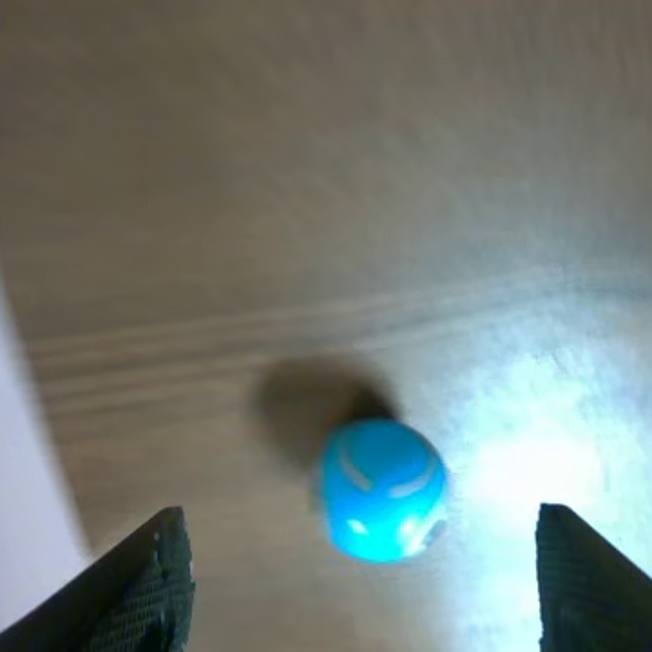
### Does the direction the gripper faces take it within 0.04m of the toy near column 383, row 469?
No

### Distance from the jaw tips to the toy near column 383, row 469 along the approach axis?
Approx. 4.6in

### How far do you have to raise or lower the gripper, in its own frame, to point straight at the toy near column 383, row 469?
Down by 3.1in

